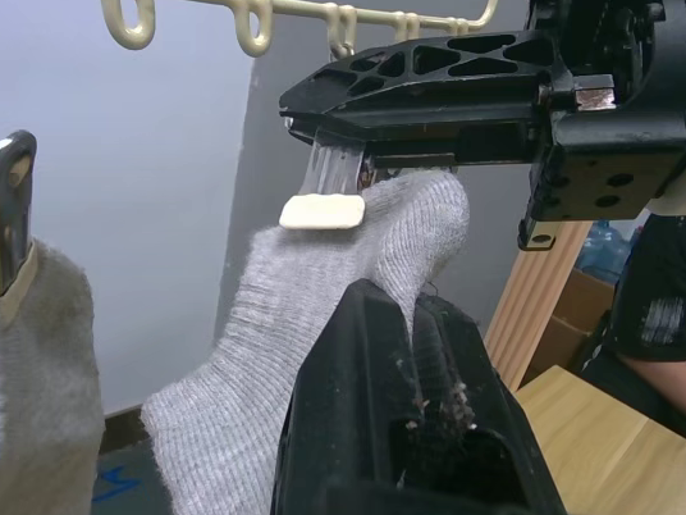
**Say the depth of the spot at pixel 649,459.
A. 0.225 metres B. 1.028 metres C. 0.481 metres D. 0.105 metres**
C

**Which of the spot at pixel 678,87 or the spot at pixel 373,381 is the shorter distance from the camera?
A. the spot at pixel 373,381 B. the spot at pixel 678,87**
A

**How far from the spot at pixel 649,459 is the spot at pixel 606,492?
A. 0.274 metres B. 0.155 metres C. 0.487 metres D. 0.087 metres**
D

